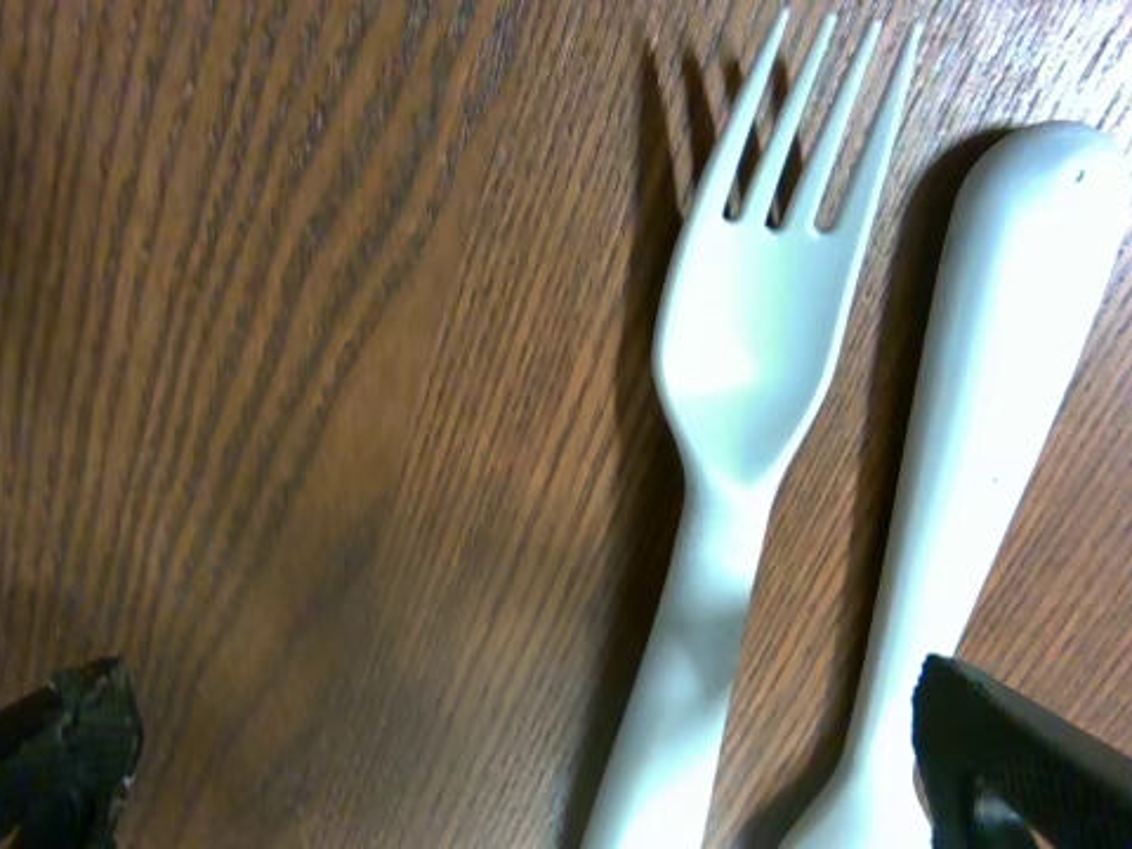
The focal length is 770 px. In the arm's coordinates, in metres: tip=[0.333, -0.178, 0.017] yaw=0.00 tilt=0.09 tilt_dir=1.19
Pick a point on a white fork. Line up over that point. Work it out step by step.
White fork: at (758, 281)
Going straight down, the gripper lands at: (501, 588)
Gap right in the picture: about 0.033 m
Gap up in the picture: about 0.049 m
Picture right, in the arm's axes = (cos(yaw), sin(yaw)) = (cos(0.00), sin(0.00)) = (1.000, 0.000)
Picture up, in the arm's axes = (-sin(yaw), cos(yaw)) = (0.000, 1.000)
Move = gap right * picture right + gap up * picture up = 0.033 * (1.000, 0.000) + 0.049 * (0.000, 1.000) = (0.033, 0.049) m
Target = tip + move = (0.333, -0.178) + (0.033, 0.049) = (0.366, -0.129) m
Length of the move = sqrt(0.033^2 + 0.049^2) = 0.059 m
Already lined up (within 0.02 m)? 0.059 >= 0.02, so no
